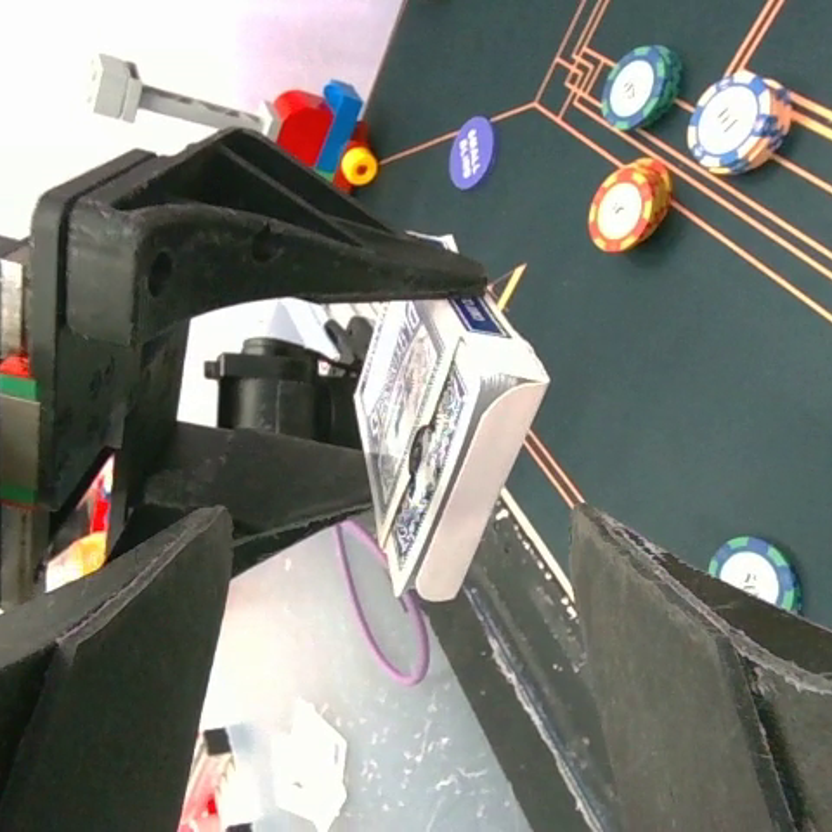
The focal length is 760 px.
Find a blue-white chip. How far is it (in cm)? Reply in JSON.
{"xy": [747, 564], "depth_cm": 32.1}
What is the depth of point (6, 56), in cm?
57.6
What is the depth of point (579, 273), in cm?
42.2
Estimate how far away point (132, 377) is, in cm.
17.5
